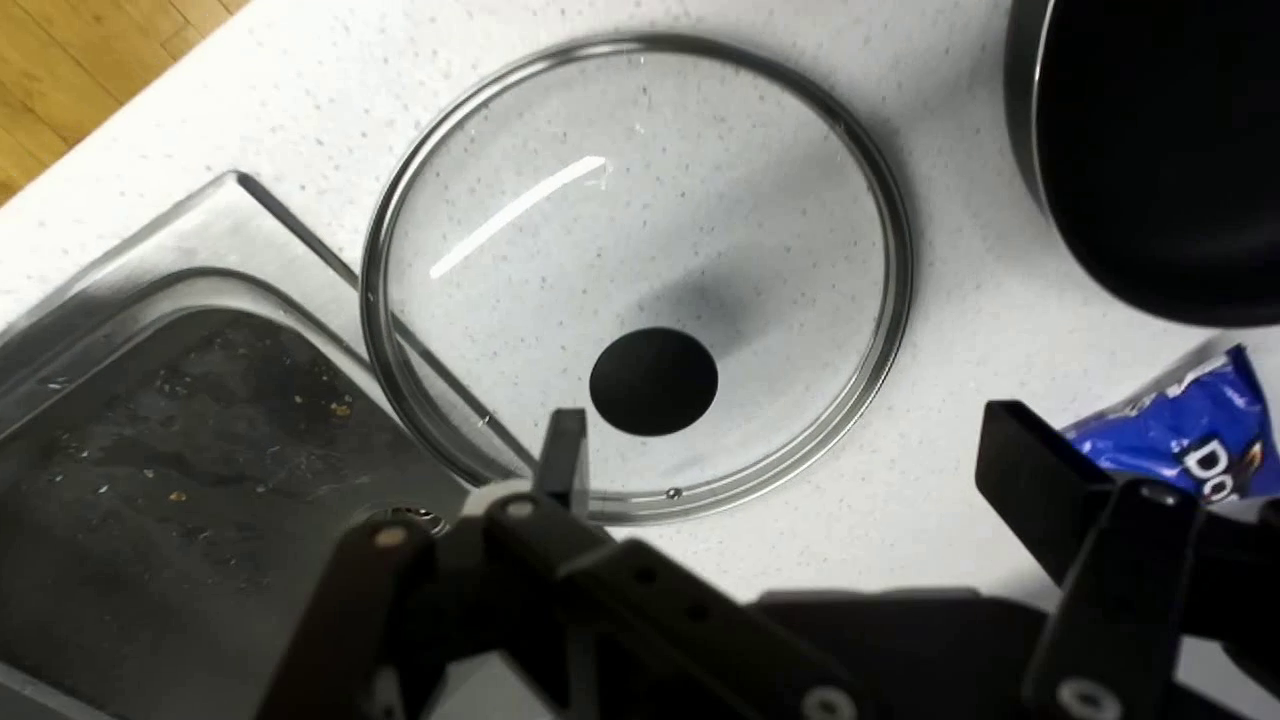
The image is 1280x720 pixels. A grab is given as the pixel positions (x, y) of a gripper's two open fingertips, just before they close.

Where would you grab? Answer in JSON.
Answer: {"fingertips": [[566, 362], [730, 337]]}

